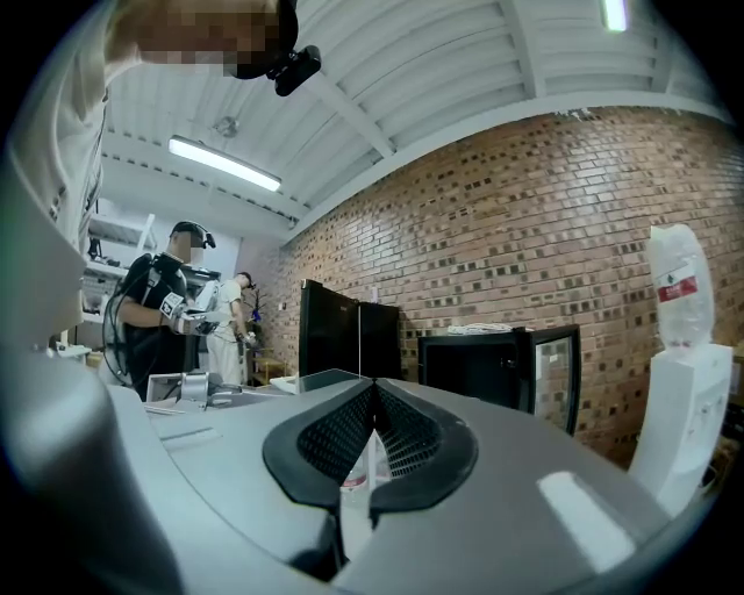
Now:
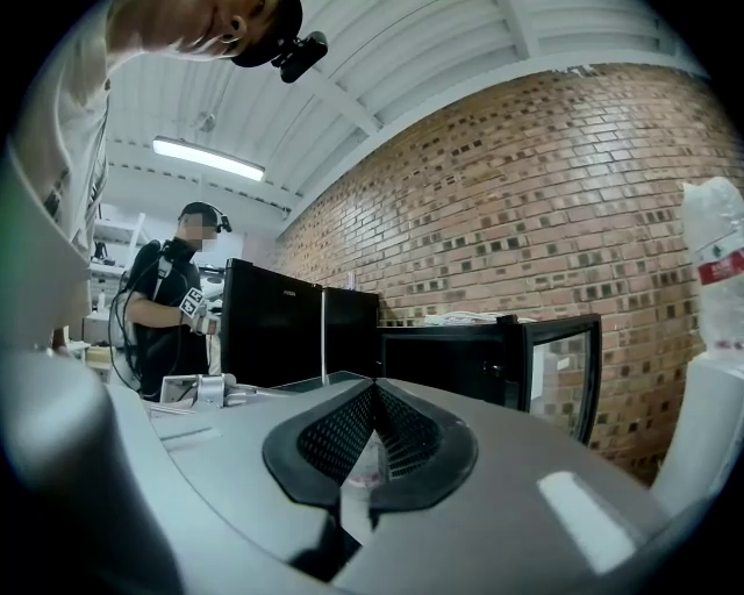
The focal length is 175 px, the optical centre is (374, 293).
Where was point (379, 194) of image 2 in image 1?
[397, 217]
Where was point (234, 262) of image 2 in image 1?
[310, 283]
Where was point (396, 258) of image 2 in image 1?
[415, 276]
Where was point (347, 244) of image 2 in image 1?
[364, 260]
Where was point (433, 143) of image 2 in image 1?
[447, 175]
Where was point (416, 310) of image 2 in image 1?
[434, 322]
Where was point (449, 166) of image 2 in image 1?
[462, 199]
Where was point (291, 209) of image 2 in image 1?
[298, 220]
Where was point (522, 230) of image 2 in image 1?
[522, 259]
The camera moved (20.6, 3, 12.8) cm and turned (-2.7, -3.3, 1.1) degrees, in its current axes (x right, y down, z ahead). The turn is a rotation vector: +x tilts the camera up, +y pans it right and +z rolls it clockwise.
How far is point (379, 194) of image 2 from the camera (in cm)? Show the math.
In image 1: (397, 217)
Lens distortion: too large to triangulate
Depth by eye ≈ 114.3 cm
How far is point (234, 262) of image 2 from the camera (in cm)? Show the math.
In image 1: (310, 283)
Lens distortion: too large to triangulate
Depth by eye ≈ 38.5 cm
